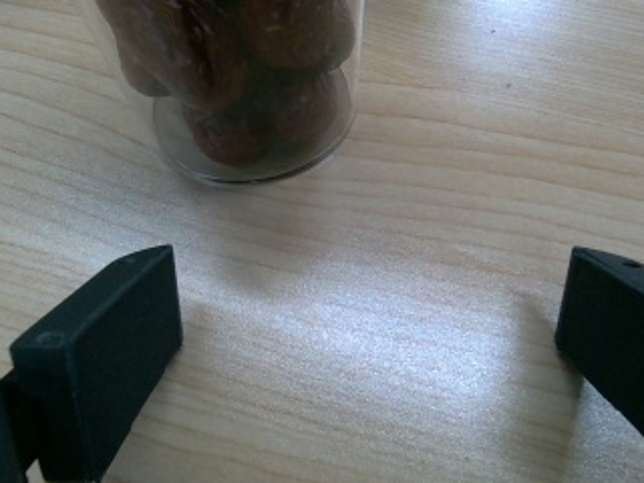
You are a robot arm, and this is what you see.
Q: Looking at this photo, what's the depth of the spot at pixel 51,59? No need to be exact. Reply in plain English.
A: The spot at pixel 51,59 sits about 15 centimeters away.
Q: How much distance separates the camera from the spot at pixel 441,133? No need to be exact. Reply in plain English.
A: Approximately 13 centimeters.
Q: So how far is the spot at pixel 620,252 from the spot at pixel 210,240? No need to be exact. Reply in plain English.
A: The distance is about 10 centimeters.
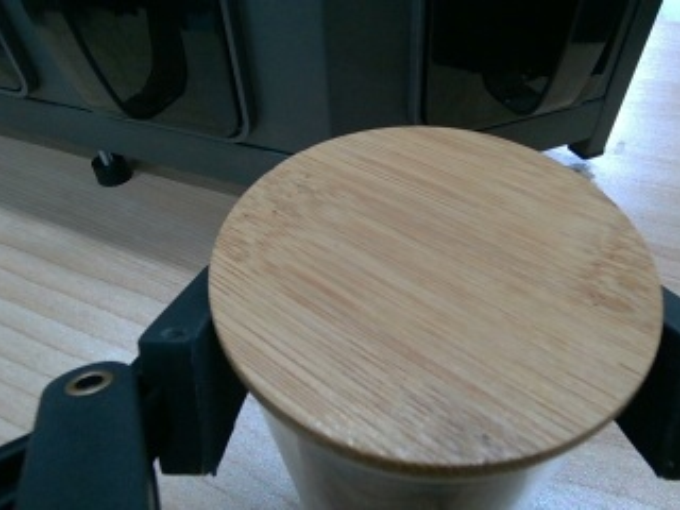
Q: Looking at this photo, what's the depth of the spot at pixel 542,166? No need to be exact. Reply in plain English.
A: The spot at pixel 542,166 sits about 7 centimeters away.
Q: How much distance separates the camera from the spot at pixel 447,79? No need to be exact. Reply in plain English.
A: Approximately 15 centimeters.
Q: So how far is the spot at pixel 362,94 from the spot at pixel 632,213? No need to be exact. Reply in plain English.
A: The distance is about 14 centimeters.
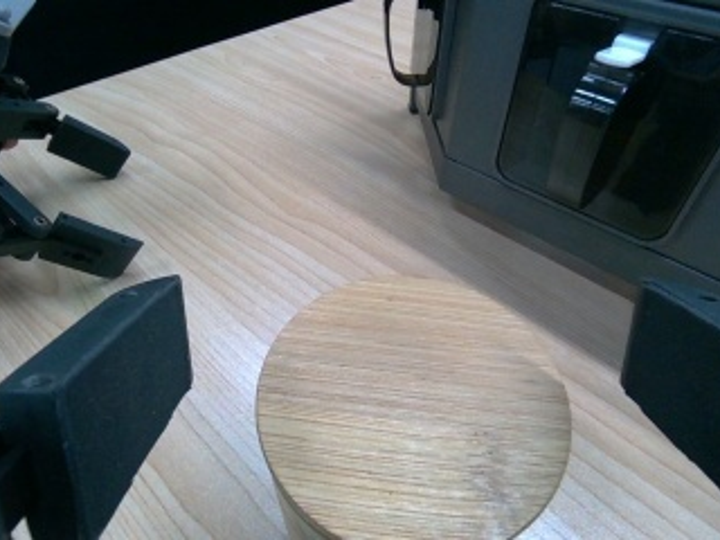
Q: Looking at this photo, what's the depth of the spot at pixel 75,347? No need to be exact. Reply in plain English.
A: The spot at pixel 75,347 sits about 7 centimeters away.
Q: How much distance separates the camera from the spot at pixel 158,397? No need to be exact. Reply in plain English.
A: Approximately 8 centimeters.
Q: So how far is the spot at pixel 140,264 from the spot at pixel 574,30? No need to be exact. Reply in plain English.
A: The distance is about 23 centimeters.
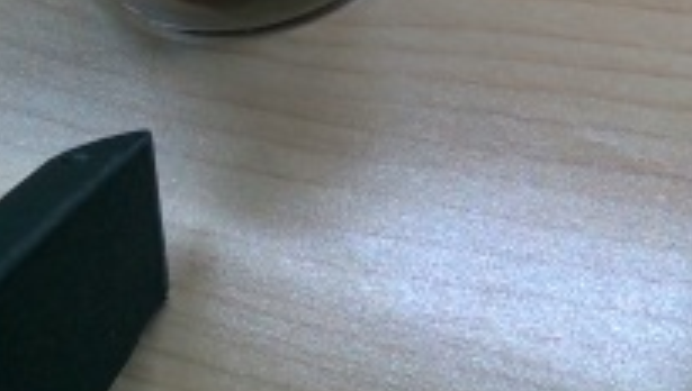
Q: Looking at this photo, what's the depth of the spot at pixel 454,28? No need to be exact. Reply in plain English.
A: The spot at pixel 454,28 sits about 12 centimeters away.
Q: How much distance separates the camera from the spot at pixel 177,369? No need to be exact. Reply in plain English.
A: Approximately 10 centimeters.
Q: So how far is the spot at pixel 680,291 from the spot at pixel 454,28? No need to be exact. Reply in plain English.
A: The distance is about 5 centimeters.
